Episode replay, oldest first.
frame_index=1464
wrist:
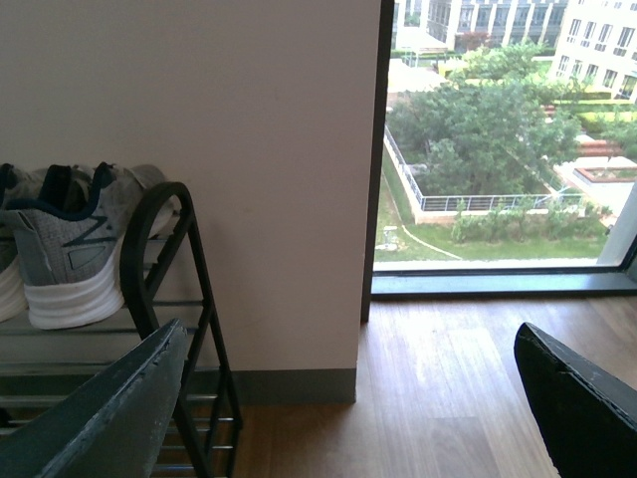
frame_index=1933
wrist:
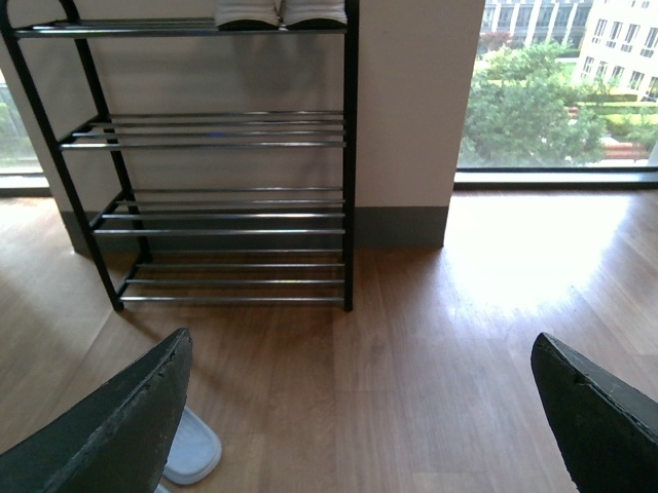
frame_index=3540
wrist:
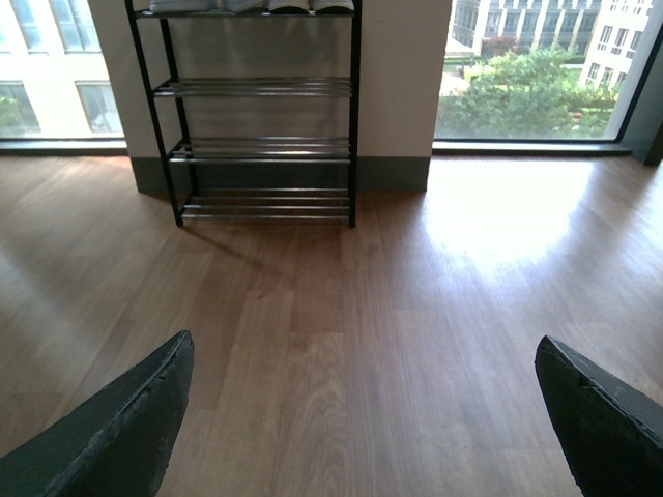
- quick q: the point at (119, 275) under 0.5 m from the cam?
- No
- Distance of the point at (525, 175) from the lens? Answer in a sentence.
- The z-distance from the camera to the point at (525, 175) is 1.533 m.
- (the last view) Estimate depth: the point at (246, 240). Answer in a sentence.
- The point at (246, 240) sits 1.125 m from the camera.
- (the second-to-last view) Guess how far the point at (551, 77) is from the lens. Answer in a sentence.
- From where the picture was taken, the point at (551, 77) is about 1.233 m away.
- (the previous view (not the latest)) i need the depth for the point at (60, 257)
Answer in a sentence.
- The camera is separated from the point at (60, 257) by 1.068 m.
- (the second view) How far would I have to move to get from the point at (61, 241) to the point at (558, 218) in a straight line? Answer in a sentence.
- As the crow flies, the point at (61, 241) to the point at (558, 218) is 1.463 m.
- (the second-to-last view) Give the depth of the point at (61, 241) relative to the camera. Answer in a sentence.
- The point at (61, 241) lies at roughly 1.135 m from the camera.
